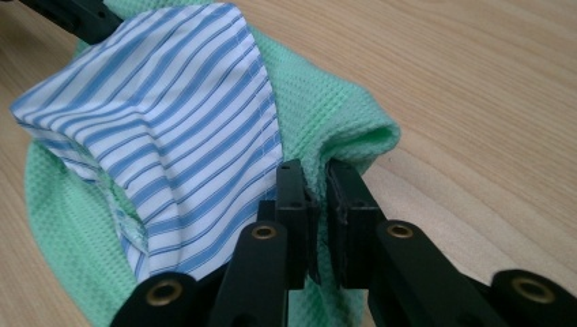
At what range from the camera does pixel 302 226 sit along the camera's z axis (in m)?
0.07

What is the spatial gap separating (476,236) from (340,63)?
0.354 feet

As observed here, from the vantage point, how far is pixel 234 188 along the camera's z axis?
0.347 feet

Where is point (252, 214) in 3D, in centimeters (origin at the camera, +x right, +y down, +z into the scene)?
(-1.2, 1.7, 9.9)

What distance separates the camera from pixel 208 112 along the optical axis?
12.3cm

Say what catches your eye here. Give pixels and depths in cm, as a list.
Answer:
- green fabric [347, 128]: 9.3 cm

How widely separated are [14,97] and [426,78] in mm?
228

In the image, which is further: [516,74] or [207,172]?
[516,74]

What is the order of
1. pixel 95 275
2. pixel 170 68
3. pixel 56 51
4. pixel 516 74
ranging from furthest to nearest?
pixel 56 51 → pixel 516 74 → pixel 170 68 → pixel 95 275

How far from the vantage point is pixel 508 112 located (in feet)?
0.48

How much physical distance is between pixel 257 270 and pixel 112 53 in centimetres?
10.7

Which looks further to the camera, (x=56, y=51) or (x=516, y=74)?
(x=56, y=51)

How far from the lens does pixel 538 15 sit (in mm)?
176

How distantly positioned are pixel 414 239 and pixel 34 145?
15.0 cm

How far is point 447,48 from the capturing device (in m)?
0.17

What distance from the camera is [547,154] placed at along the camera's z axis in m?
0.14

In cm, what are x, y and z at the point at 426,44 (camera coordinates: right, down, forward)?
(8.0, -6.8, 16.9)

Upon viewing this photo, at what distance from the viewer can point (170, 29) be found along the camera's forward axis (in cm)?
12.0
